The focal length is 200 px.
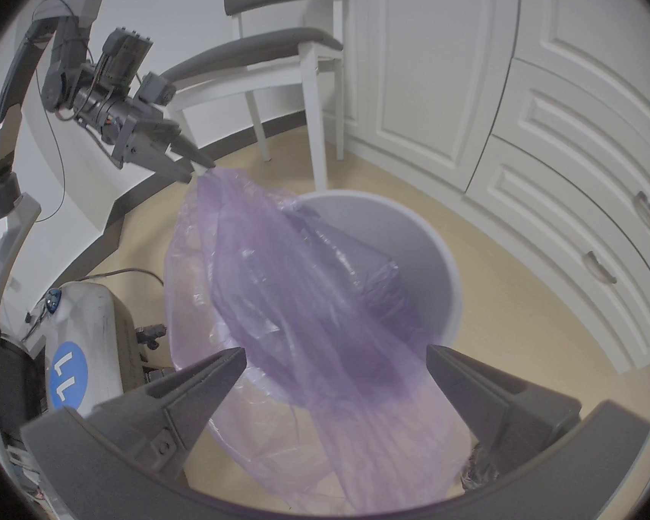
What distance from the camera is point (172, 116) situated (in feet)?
1.040

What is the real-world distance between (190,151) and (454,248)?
0.591 metres

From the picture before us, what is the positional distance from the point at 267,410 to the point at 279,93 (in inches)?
50.25

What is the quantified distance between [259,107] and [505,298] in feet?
4.179

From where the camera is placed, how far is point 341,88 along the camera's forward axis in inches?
20.01

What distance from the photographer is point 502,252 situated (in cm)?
43.1

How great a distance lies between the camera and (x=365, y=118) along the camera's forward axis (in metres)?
0.584

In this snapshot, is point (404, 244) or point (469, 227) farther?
point (469, 227)

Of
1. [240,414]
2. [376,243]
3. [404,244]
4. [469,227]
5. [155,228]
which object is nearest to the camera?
[404,244]

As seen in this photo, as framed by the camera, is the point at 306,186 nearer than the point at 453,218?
No

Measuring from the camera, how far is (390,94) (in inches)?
17.83

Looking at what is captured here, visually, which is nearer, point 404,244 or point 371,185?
point 404,244

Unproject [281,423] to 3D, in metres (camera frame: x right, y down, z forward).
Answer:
(-0.077, 0.285, 0.282)

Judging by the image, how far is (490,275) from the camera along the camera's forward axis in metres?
0.400

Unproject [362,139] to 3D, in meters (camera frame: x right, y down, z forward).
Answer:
(0.138, -0.455, 0.661)

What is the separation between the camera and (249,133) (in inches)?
35.22

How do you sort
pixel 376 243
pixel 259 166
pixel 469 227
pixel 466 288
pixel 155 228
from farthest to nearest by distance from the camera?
pixel 259 166
pixel 155 228
pixel 469 227
pixel 466 288
pixel 376 243

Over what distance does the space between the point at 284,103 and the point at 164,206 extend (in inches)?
31.74

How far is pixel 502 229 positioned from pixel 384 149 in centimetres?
45.3

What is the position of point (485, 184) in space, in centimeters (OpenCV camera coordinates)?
(40.3, -18.6, 38.7)

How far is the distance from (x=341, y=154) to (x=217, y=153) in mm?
661

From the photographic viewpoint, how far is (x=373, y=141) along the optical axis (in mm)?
620

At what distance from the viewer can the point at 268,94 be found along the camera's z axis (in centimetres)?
80.9
